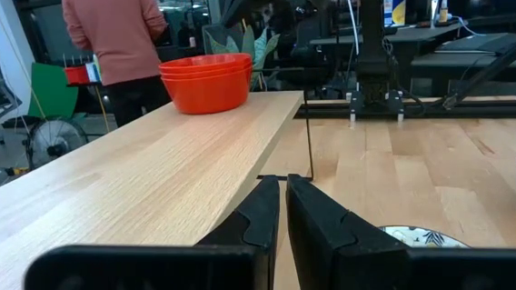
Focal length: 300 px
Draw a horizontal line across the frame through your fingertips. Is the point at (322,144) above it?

Yes.

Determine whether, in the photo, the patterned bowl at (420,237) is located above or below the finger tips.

Below.

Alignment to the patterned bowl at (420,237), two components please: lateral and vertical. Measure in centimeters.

Right by 14.2 centimetres, then down by 12.4 centimetres.

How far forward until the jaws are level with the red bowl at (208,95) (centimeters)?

~25.4 centimetres.

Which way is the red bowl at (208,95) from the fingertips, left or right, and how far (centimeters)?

Left by 6.8 centimetres.

